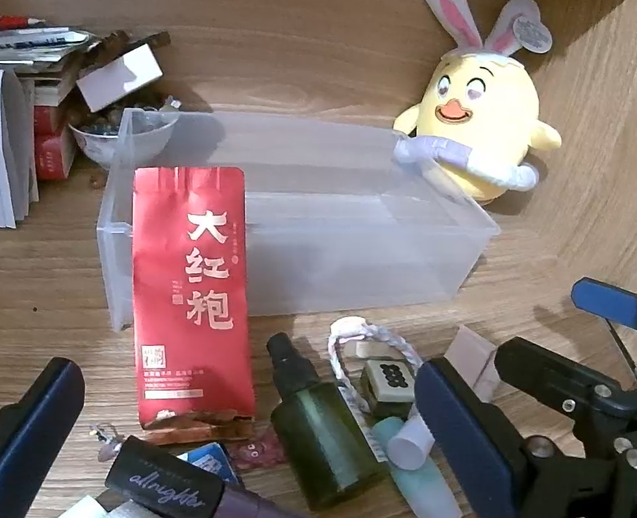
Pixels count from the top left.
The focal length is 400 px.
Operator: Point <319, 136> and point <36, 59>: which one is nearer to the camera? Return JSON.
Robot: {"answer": "point <36, 59>"}
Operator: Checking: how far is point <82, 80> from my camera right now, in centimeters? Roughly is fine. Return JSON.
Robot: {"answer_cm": 27}
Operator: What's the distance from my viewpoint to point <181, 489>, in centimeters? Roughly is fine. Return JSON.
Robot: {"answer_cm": 13}
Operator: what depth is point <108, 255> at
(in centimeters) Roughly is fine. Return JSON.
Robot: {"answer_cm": 17}
